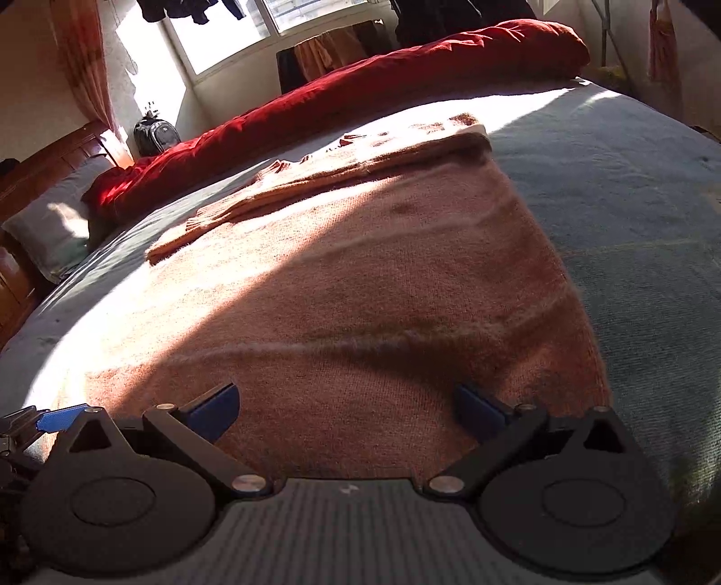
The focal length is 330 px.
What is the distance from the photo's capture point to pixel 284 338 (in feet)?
0.641

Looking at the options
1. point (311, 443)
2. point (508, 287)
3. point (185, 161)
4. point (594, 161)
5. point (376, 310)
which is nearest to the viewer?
point (311, 443)

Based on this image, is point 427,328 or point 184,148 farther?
point 184,148

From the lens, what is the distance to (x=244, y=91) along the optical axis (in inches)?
82.96

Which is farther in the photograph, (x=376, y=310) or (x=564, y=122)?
(x=564, y=122)

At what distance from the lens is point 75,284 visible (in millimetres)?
686

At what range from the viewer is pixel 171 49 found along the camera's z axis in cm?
182.9

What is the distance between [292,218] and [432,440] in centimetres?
25.5

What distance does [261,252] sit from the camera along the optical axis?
299mm

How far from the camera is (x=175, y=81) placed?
1920 mm

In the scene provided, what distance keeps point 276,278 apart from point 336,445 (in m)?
0.150

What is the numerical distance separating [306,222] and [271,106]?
2.299ft

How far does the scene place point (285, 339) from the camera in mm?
195

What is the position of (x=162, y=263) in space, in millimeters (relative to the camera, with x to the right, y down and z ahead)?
(-248, -62, 395)

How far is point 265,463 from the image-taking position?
0.142 m

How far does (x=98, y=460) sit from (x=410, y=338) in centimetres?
14.1

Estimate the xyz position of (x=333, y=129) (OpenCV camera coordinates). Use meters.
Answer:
(-0.037, -0.423, 0.708)
